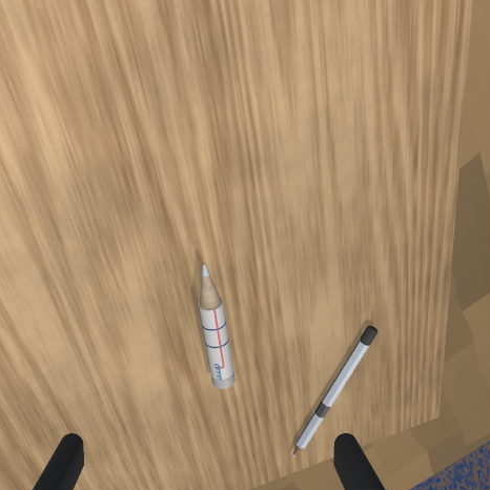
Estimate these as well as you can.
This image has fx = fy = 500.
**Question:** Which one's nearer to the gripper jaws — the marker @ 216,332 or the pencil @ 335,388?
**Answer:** the marker

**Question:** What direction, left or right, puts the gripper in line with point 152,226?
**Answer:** left

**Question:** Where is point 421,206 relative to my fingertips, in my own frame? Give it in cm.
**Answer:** right 12.8 centimeters, up 6.6 centimeters, forward 16.3 centimeters

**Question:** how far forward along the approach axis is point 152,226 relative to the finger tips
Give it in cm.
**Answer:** approximately 12.0 centimeters

